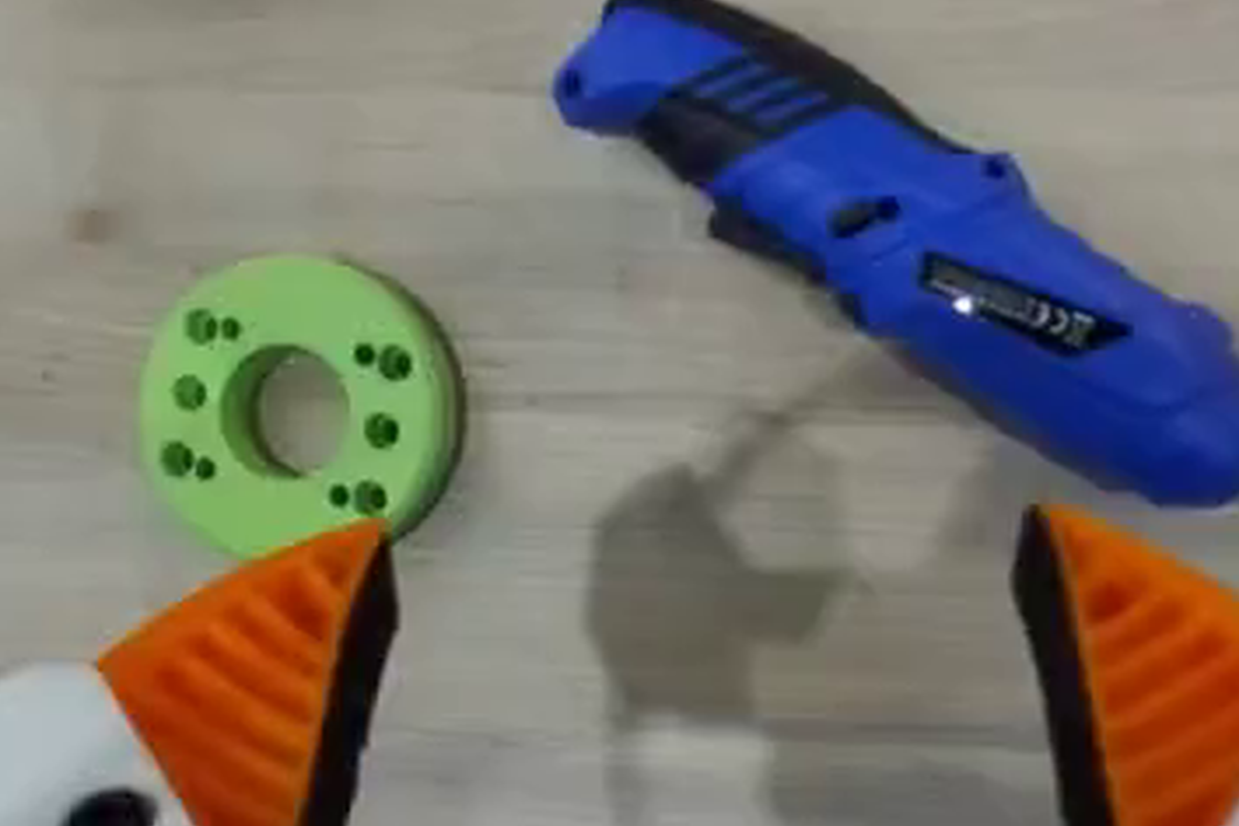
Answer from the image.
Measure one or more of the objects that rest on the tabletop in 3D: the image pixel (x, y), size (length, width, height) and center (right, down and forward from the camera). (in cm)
1. green plastic ring: [400, 446]; [9.1, 8.0, 2.1]; [-8.9, -0.2, 37.4] cm

